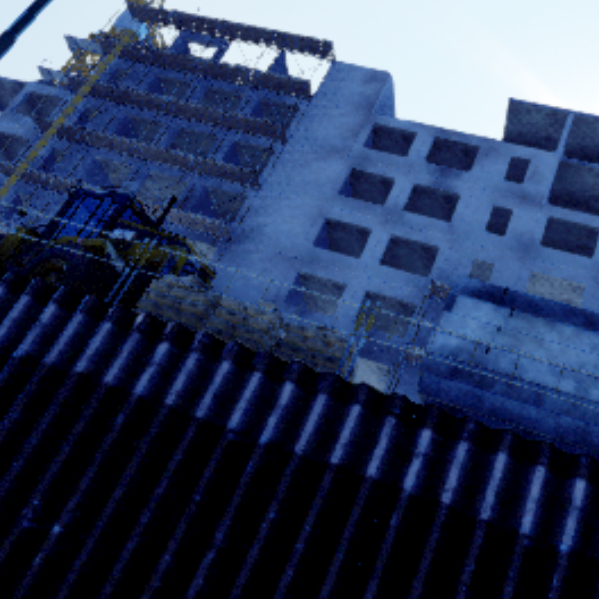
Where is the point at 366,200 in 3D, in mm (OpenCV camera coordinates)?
(4496, -6409, 46960)

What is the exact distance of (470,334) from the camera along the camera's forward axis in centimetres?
1093

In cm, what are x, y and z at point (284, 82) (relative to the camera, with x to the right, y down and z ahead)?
(-79, -1403, 4728)

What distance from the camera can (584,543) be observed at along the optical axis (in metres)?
8.58

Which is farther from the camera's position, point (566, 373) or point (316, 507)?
point (566, 373)

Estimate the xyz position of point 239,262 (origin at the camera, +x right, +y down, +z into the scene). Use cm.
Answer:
(-325, -212, 4136)

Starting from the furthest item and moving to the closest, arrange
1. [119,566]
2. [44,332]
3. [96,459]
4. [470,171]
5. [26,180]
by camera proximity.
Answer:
[26,180], [470,171], [44,332], [96,459], [119,566]

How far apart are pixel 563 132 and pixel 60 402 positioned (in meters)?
40.4

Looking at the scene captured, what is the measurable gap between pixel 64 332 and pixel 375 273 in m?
29.7

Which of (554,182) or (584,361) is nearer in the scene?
(584,361)

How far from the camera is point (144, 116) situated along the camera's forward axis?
48.8 metres

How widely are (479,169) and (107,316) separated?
1393 inches

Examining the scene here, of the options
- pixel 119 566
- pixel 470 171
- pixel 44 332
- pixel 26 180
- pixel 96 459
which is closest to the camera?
pixel 119 566

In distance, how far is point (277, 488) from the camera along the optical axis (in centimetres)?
933

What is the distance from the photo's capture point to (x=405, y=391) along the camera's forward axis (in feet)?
117

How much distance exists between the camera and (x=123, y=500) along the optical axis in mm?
9581

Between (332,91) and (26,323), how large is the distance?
39653 mm

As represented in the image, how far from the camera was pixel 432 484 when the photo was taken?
363 inches

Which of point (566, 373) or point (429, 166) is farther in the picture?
point (429, 166)

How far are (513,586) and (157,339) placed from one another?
5994 mm

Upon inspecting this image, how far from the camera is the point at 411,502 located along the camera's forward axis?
9.05 m

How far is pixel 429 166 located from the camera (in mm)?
43390

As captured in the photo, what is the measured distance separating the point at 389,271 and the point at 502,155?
10755 mm
